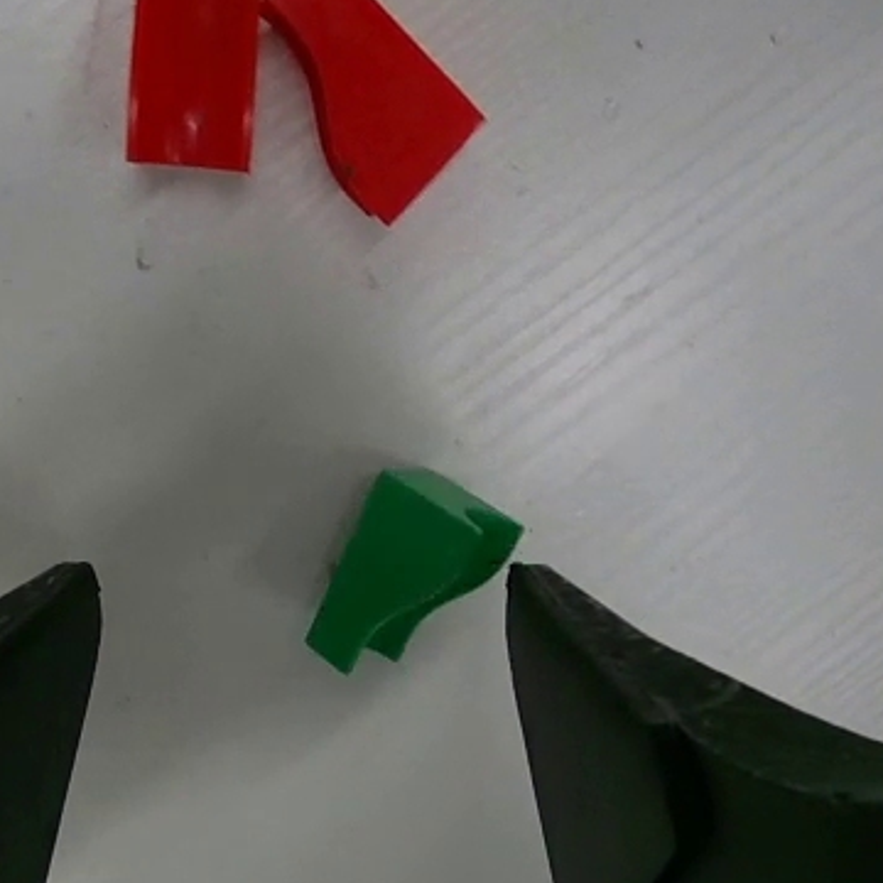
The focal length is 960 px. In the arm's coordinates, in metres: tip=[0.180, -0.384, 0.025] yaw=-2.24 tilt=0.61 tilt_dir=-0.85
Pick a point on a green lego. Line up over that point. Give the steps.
Green lego: at (428, 540)
Spot straight below the gripper: (290, 560)
Offset right in the image: about 0.019 m
Offset up in the image: about 0.008 m
Image right, in the arm's axes = (cos(yaw), sin(yaw)) = (cos(-2.24), sin(-2.24)) = (-0.620, -0.784)
Image up, in the arm's axes = (-sin(yaw), cos(yaw)) = (0.784, -0.620)
Move = offset right * image right + offset up * image up = 0.019 * (-0.620, -0.784) + 0.008 * (0.784, -0.620) = (-0.006, -0.020) m
Target = tip + move = (0.180, -0.384) + (-0.006, -0.020) = (0.174, -0.404) m
Distance to move = sqrt((-0.006)^2 + (-0.020)^2) = 0.021 m
Lined up already (within 0.02 m)? 0.021 >= 0.02, so no
